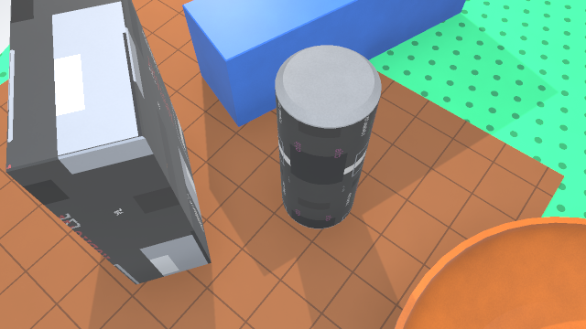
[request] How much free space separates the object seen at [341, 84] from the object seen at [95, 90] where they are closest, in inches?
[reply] 2.4
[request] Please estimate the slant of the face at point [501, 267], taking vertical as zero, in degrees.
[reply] 63
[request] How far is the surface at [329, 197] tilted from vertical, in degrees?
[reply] 0
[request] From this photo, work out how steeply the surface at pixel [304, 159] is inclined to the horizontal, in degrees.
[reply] 90
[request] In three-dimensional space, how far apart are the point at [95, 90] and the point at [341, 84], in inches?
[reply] 4.4
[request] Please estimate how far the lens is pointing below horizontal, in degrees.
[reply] 60
